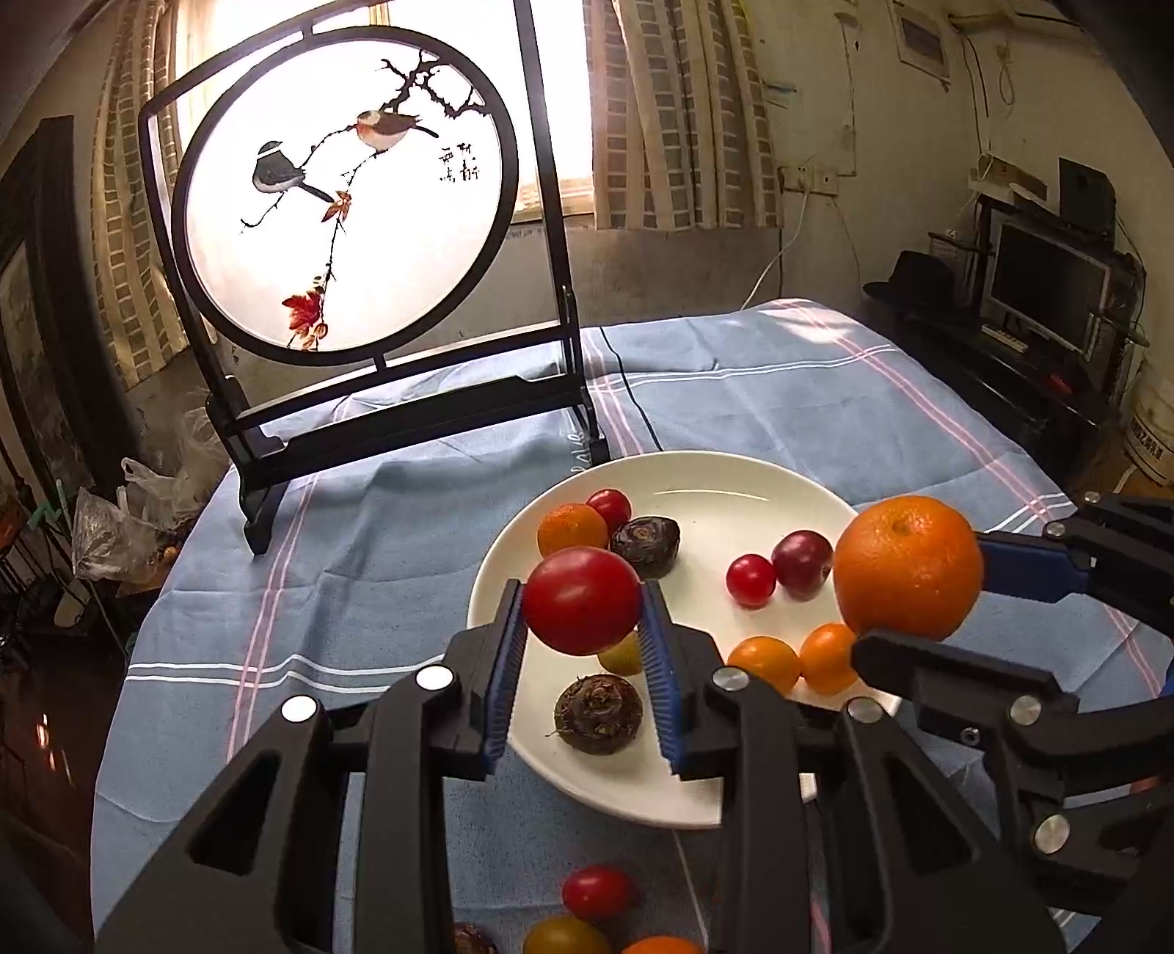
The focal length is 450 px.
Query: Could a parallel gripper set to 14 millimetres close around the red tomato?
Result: no
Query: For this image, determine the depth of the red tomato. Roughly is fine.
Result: 104 millimetres
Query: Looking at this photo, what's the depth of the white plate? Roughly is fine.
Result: 313 millimetres
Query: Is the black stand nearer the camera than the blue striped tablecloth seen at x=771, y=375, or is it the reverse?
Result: the black stand
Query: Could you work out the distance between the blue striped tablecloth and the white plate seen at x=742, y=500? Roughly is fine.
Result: 241 millimetres
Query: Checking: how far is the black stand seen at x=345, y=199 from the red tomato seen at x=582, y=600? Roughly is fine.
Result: 352 millimetres
